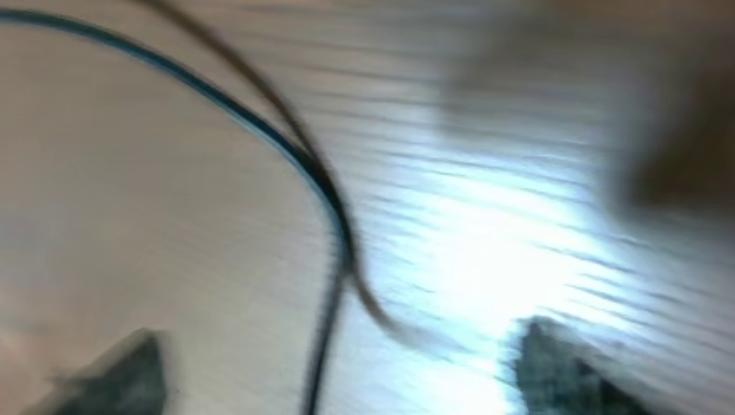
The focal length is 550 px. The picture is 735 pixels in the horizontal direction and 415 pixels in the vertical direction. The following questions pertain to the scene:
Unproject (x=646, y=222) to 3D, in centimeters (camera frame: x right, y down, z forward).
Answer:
(5.4, 0.3, 11.0)

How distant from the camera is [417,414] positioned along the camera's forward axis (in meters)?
0.164

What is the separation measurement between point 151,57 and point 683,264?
15.0cm

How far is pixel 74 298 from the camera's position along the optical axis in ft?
0.834

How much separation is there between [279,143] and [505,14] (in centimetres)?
7.0

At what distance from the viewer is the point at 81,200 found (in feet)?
0.709

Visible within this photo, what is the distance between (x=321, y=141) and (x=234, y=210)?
45mm

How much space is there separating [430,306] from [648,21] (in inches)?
3.27

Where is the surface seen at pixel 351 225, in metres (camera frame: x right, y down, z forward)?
(-0.005, 0.005, 0.148)

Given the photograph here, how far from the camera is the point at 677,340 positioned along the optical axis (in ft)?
0.382

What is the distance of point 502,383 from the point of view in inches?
5.65

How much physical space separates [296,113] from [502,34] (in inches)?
2.26

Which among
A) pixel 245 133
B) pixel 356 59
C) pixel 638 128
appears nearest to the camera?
pixel 638 128

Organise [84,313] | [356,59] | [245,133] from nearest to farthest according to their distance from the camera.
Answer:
[356,59]
[245,133]
[84,313]

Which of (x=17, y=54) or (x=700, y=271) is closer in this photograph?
(x=700, y=271)

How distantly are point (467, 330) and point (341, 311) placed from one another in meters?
0.039

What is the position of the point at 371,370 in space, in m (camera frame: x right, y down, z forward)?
(0.001, 0.049, 0.167)

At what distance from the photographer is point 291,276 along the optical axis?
6.64 inches

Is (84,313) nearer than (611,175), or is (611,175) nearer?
(611,175)

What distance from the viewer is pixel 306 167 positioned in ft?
0.486

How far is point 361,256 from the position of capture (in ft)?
0.494

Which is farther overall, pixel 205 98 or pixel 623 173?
pixel 205 98

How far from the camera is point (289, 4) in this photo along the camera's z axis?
0.427 ft
